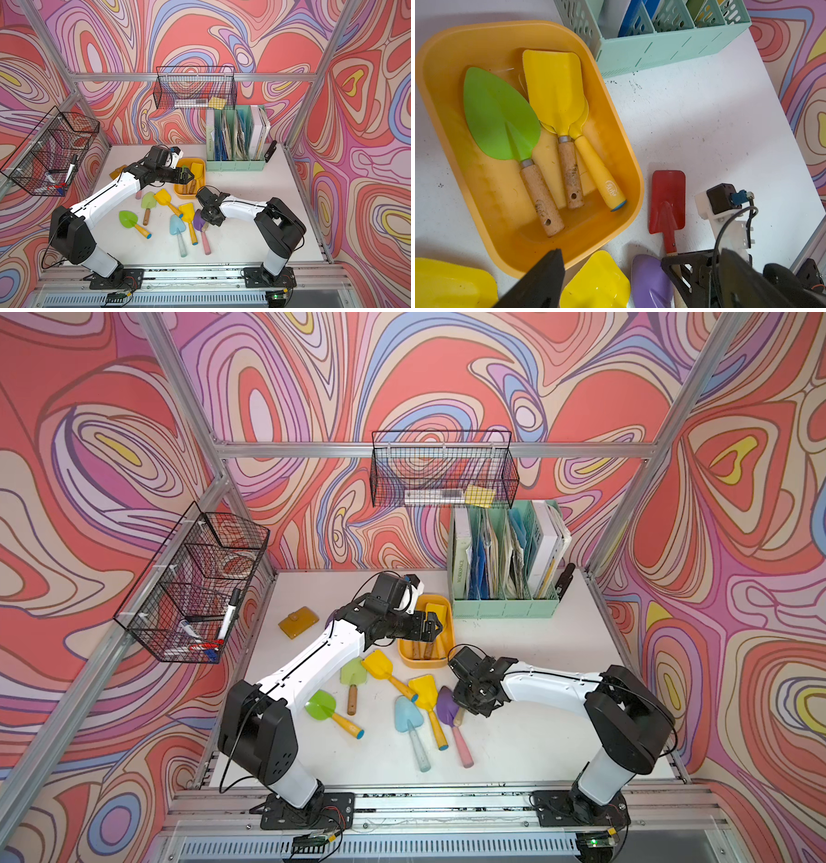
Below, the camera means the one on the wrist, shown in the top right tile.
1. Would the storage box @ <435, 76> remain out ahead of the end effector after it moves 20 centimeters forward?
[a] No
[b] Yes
[a] No
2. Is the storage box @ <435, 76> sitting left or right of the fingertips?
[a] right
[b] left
[b] left
